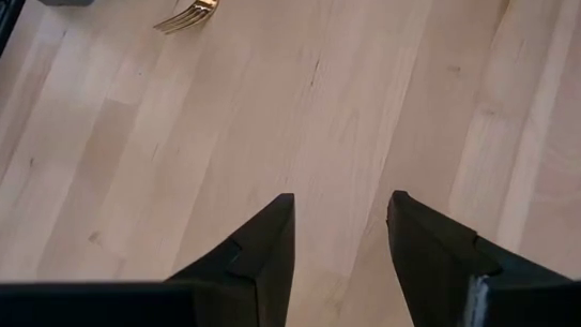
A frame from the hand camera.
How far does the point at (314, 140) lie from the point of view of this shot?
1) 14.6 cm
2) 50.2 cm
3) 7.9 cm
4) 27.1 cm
4
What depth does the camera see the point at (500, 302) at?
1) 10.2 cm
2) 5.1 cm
2
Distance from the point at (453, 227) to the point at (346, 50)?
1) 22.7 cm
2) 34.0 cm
1
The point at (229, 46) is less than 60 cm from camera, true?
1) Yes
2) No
1
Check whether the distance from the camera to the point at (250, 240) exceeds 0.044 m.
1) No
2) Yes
2
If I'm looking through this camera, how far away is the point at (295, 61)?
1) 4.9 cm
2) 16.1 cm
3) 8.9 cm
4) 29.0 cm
4
